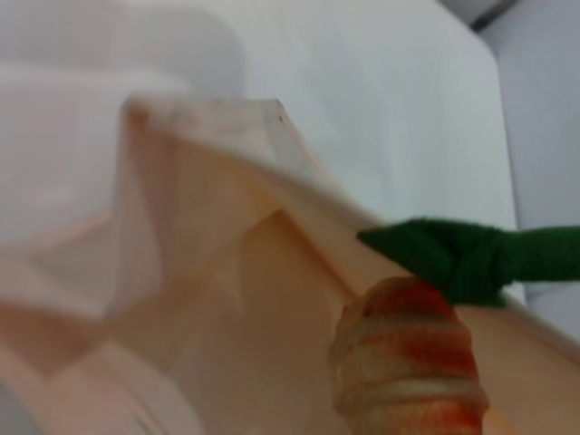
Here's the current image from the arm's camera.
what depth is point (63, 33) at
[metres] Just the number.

0.277

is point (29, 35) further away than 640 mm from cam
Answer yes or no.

No.

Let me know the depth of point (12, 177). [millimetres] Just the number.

242

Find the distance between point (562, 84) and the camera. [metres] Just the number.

0.558

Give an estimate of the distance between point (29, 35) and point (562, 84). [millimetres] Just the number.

494

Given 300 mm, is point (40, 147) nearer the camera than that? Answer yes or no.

Yes.

